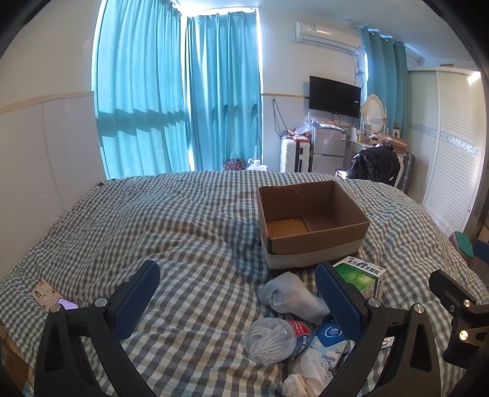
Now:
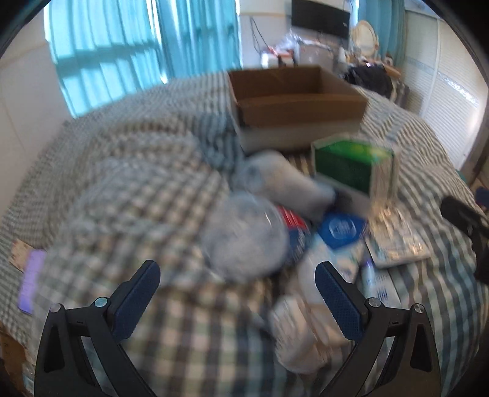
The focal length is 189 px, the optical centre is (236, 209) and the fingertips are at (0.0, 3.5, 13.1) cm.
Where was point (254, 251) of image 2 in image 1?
[275, 348]
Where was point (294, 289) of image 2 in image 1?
[297, 370]
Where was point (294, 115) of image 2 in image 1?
[310, 246]
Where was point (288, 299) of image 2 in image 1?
[293, 375]
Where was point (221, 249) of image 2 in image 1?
[254, 345]
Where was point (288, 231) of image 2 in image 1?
[296, 337]
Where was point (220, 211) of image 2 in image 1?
[253, 321]
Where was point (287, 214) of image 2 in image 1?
[297, 326]
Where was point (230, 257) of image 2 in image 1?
[260, 351]
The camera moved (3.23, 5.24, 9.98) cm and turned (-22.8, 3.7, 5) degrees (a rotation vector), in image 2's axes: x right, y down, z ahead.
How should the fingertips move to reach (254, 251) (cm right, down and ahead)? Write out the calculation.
Same point in image 1: (275, 348)
Lens distortion: too large to triangulate
Depth by eye ≈ 13.7 cm
Right of the camera = (x - centre x) * depth / focal length = (254 - 236) * 13.7 / 189 = 1.3 cm
Down from the camera = (y - centre y) * depth / focal length = (251 - 209) * 13.7 / 189 = 3.0 cm
Offset = (right, down, depth) - fingertips = (1.3, 3.0, 13.7) - (0.0, 3.5, 13.1) = (1.3, -0.5, 0.6) cm
Would closing now pinch that exact spot? maybe
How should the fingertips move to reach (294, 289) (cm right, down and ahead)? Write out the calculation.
Same point in image 1: (297, 370)
Lens distortion: too large to triangulate
Depth by eye ≈ 15.1 cm
Right of the camera ≈ 5.1 cm
Down from the camera ≈ 7.1 cm
Offset = (right, down, depth) - fingertips = (5.1, 7.1, 15.1) - (0.0, 3.5, 13.1) = (5.1, 3.6, 2.0) cm
Would closing now pinch that exact spot? no
